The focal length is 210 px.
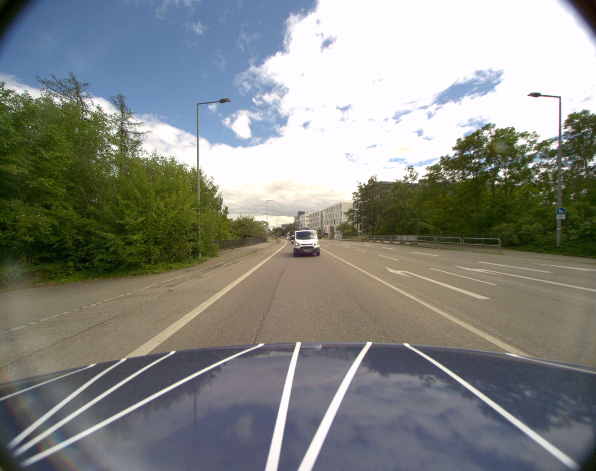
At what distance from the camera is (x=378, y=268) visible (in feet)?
33.0

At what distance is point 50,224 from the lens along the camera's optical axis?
843 cm

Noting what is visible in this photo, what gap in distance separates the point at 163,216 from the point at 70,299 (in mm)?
5632

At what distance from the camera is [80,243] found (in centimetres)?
1004

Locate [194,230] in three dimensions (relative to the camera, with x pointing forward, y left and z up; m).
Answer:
(12.75, 6.38, 0.47)

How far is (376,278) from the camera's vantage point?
311 inches

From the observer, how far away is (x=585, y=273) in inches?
309

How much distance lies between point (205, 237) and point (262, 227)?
115 ft

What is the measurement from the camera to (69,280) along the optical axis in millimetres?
9077

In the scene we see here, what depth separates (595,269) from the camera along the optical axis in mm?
8607

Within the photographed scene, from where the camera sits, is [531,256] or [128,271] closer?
[128,271]

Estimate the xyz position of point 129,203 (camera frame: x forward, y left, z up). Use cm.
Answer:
(990, 803, 162)

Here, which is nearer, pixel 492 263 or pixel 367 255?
pixel 492 263

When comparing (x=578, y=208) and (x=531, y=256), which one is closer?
(x=531, y=256)

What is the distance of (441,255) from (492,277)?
787cm

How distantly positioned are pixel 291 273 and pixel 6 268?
11.1 meters

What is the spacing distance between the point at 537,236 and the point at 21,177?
2856cm

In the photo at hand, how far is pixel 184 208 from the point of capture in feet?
36.0

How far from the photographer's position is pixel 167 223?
1072 cm

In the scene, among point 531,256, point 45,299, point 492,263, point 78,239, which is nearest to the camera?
point 45,299

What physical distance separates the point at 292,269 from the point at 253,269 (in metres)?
2.01

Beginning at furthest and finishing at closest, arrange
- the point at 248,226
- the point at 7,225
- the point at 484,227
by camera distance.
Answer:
the point at 248,226 → the point at 484,227 → the point at 7,225

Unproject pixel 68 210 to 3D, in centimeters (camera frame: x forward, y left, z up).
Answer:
(992, 1092, 130)
